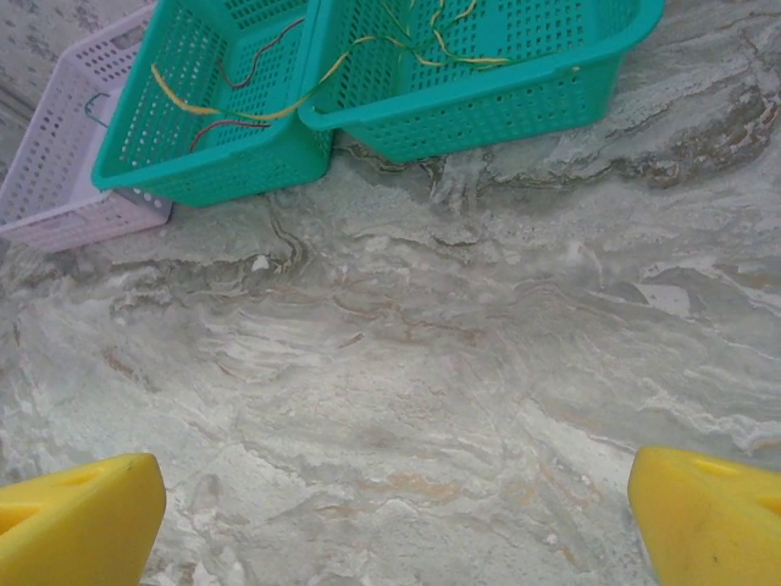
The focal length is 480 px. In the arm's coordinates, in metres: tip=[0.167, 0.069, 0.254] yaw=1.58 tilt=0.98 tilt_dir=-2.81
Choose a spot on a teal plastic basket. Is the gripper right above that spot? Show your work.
Teal plastic basket: pixel (237, 161)
Where the gripper would land: (568, 508)
Error right in the picture ≈ -0.229 m
Error up in the picture ≈ 0.295 m
Picture right, in the arm's axes = (cos(yaw), sin(yaw)) = (cos(1.58), sin(1.58)) = (-0.009, 1.000)
Picture up, in the arm's axes = (-sin(yaw), cos(yaw)) = (-1.000, -0.009)
Move = error right × picture right + error up × picture up = -0.229 × (-0.009, 1.000) + 0.295 × (-1.000, -0.009) = (-0.293, -0.232) m
New position = tip + move = (0.167, 0.069) + (-0.293, -0.232) = (-0.126, -0.163) m
Distance to move = √((-0.293)² + (-0.232)²) = 0.374 m
Lined up (within 0.02 m)? 0.374 ≥ 0.02, so no
